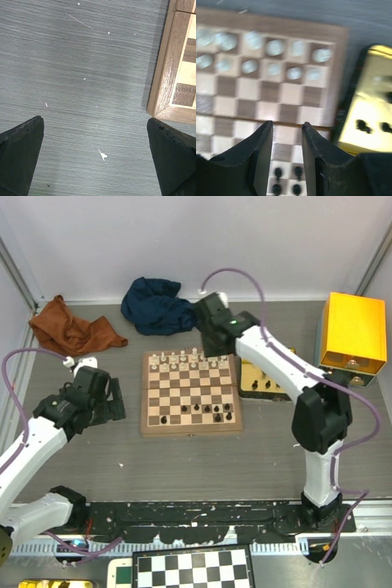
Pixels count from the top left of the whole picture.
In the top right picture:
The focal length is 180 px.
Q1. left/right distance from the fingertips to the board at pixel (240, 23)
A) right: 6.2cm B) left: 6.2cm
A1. B

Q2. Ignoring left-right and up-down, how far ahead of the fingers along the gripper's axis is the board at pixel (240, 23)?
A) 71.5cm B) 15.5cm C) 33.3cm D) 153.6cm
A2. B

